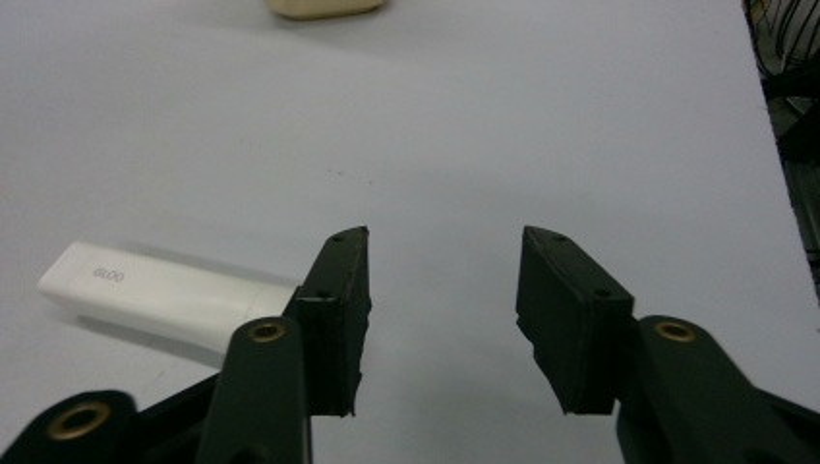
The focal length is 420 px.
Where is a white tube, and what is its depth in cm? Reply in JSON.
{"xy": [186, 304], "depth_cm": 12.8}
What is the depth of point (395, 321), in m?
0.142
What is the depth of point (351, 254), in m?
0.090
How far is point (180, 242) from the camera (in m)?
0.161
